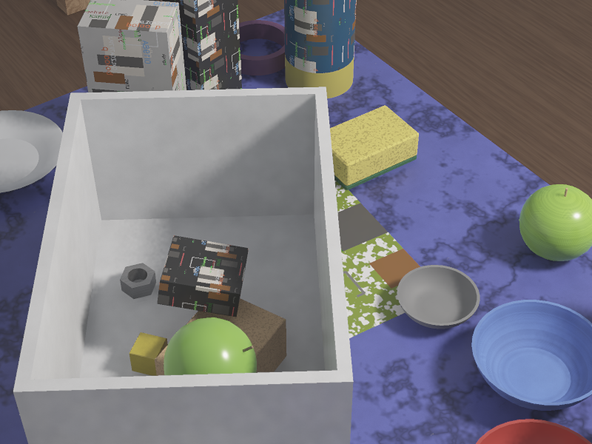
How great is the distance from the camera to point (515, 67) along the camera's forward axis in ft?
8.131

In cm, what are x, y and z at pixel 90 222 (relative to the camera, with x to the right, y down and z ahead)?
(-21.5, 0.0, 114.2)

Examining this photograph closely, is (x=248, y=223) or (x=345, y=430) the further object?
(x=248, y=223)

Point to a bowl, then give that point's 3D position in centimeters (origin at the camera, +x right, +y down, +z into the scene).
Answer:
(438, 296), at (14.7, 7.7, 112.8)

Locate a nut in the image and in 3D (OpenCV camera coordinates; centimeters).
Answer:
(139, 286), at (-16.0, 6.6, 111.9)

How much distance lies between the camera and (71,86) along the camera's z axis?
7.976ft

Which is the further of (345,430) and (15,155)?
(15,155)

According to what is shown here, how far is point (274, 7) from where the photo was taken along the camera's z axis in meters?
2.666

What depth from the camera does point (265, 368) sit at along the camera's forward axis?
1.033 metres

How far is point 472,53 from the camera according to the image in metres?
2.519

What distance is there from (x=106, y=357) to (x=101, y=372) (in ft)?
0.061

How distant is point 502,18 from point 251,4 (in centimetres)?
61.1

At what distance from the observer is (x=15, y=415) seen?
102.6cm

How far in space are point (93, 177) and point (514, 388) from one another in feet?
1.607

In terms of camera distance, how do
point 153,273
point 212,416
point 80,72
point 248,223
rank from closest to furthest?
1. point 212,416
2. point 153,273
3. point 248,223
4. point 80,72

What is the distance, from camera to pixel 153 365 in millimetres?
1043

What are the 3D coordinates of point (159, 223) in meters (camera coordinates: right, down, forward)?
(-0.151, 0.002, 1.211)

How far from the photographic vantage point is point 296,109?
3.669ft

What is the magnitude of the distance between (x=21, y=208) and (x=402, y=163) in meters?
0.442
